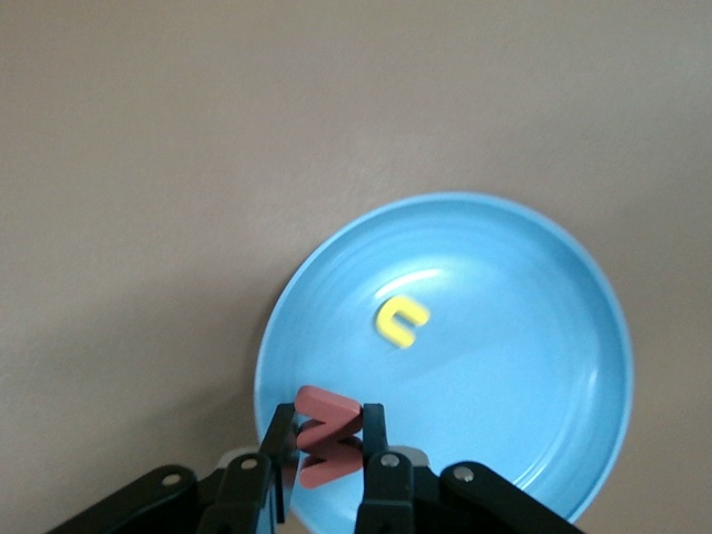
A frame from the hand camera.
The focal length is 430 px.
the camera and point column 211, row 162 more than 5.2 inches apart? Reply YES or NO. YES
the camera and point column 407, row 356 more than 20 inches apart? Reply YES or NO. NO
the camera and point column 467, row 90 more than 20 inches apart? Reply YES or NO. NO
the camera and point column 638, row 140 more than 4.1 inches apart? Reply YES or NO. YES
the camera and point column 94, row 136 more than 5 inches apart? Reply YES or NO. YES
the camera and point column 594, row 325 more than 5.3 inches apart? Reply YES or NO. YES
